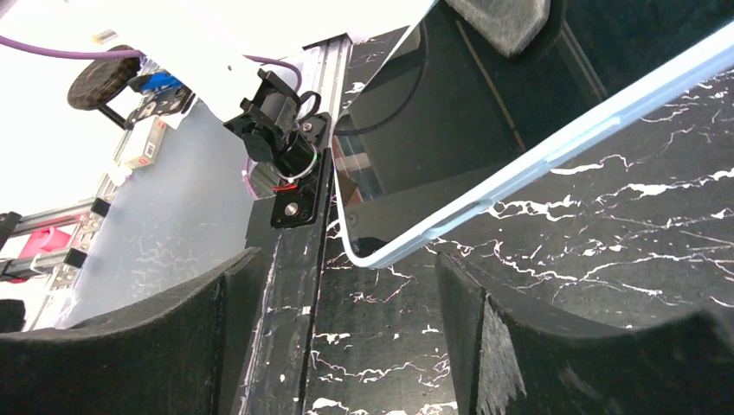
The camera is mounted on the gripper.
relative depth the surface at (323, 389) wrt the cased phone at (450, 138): 10 inches.
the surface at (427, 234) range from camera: 5 inches.
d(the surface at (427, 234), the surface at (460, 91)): 2 inches.
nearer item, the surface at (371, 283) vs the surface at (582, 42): The surface at (582, 42).
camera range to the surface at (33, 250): 30 inches.
